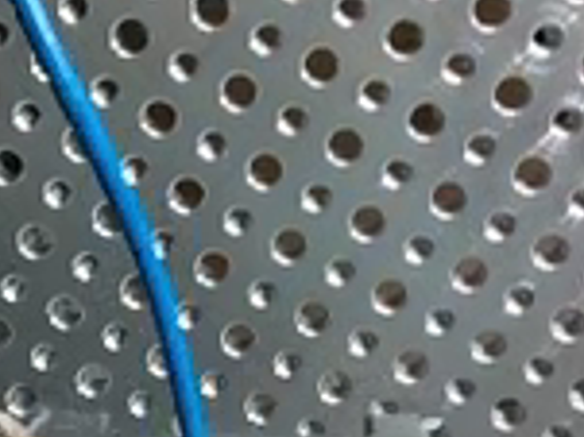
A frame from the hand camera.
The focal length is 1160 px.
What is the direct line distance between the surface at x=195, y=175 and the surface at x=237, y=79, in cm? I get 2.5 cm.
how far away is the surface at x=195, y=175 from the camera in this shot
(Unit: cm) Around 28.2 cm.
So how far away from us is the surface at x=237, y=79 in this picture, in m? The surface at x=237, y=79 sits about 0.279 m away.
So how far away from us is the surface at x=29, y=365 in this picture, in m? About 0.297 m.
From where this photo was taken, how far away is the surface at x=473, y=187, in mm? It's roughly 282 mm from the lens.
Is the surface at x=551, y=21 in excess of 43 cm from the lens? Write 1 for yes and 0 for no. 0
